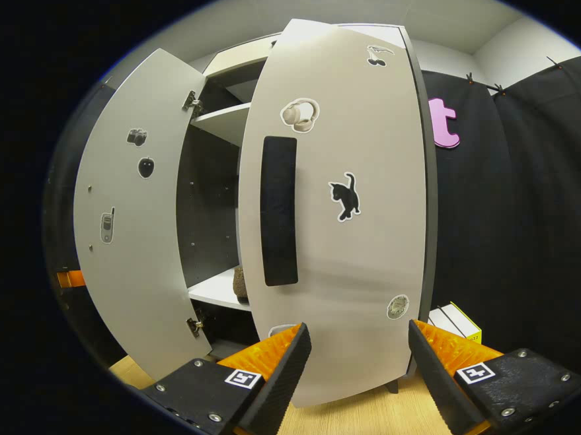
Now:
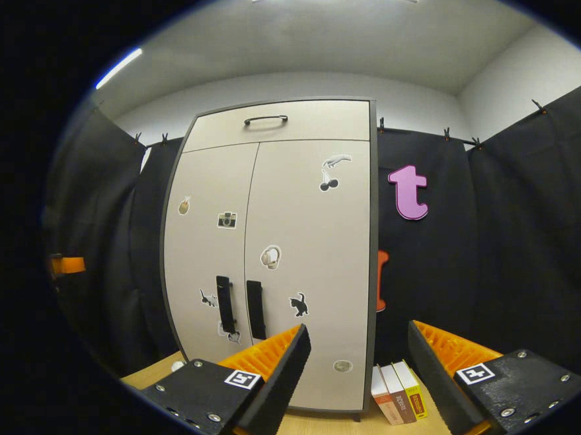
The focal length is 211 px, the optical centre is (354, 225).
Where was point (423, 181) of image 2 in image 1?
[452, 113]
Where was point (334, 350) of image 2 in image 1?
[386, 275]
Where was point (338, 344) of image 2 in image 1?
[391, 264]
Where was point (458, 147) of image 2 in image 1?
[482, 90]
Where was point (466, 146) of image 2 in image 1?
[490, 91]
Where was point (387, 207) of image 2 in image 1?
hidden
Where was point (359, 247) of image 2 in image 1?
[415, 127]
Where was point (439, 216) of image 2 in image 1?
[471, 147]
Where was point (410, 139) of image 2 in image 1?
[435, 78]
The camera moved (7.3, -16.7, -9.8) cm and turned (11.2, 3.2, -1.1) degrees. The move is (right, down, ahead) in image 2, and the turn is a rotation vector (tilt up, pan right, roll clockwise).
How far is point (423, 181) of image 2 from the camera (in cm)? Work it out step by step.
Same point in image 1: (452, 113)
Lens distortion: too large to triangulate
Estimated depth ≈ 96.6 cm
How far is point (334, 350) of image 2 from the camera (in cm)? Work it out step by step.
Same point in image 1: (386, 275)
Lens distortion: too large to triangulate
Estimated depth ≈ 38.7 cm
